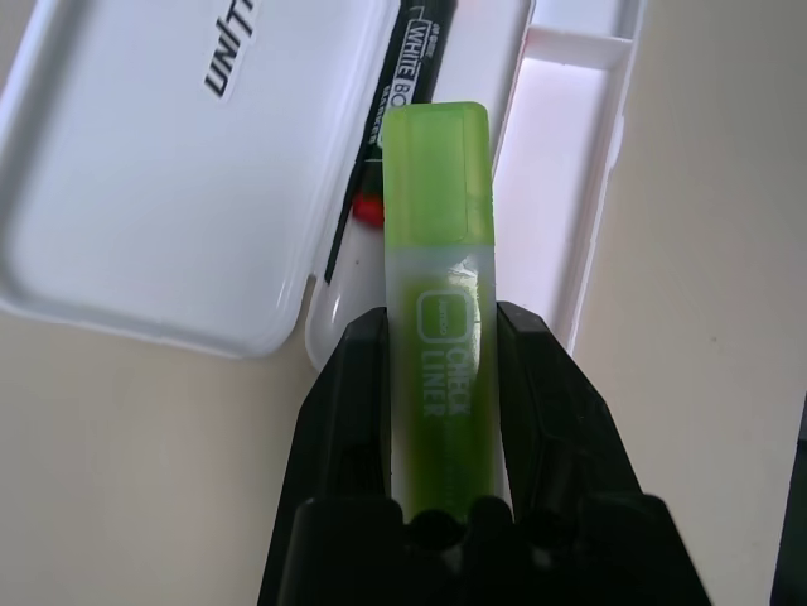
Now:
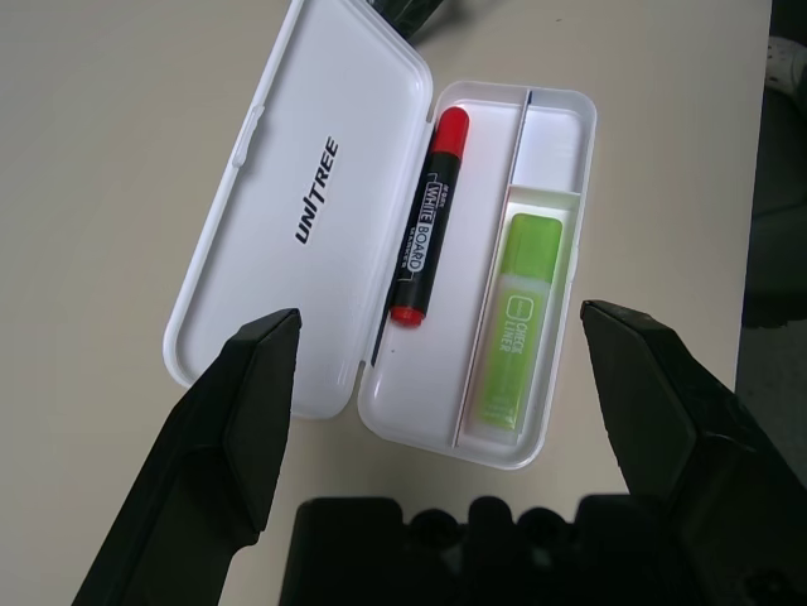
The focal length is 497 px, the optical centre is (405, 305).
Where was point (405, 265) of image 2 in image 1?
[374, 141]
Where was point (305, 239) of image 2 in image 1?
[222, 89]
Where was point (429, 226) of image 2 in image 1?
[410, 84]
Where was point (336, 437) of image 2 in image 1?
[278, 378]
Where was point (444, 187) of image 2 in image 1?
[434, 27]
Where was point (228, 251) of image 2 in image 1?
[82, 95]
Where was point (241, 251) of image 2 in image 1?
[106, 98]
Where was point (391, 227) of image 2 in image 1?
[356, 86]
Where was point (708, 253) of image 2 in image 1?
[798, 134]
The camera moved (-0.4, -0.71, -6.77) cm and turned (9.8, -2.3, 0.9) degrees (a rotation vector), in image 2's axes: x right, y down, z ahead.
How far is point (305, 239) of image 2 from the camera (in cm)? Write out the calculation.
Same point in image 1: (222, 89)
Lens distortion: small
With the camera's turn undone = (222, 89) rotated by (-9.8, 2.3, -0.9) degrees = (251, 189)
Disparity in x = 251 - 305 = -54 px
Pixels from centre = 251 - 405 = -154 px
Depth = (focal length * move right - pixels from centre * move ahead) / disparity = (497 * (-0.4) - (-154) * (-6.77)) / (-54) = (-198.8 - 1042.58) / (-54) = -1241.38 / (-54) = 23.0 cm
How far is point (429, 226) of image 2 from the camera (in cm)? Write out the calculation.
Same point in image 1: (410, 84)
Lens distortion: small
With the camera's turn undone = (410, 84) rotated by (-9.8, 2.3, -0.9) degrees = (427, 179)
Disparity in y = 179 - 226 = -47 px
Pixels from centre = 179 - 305 = -126 px
Depth = (focal length * move down - pixels from centre * move ahead) / disparity = (497 * (-0.71) - (-126) * (-6.77)) / (-47) = (-352.87 - 853.02) / (-47) = -1205.89 / (-47) = 25.7 cm
